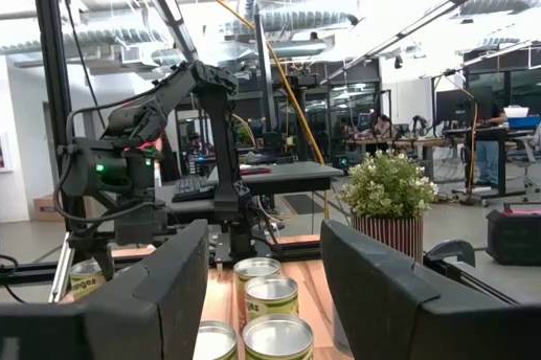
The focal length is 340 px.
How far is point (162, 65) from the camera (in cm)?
487.3
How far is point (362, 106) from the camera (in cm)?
505.8
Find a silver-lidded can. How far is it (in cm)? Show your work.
Pixel: (271, 291)
Endpoints: (245, 300), (297, 294)
Span in pixels = √((297 - 245)² + (300 - 294)²) = 52 px
True span ≈ 6.2 cm
Depth = focal length × true span / span in pixels = 340 × 6.2 / 52 = 40.5 cm
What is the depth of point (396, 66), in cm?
492.5
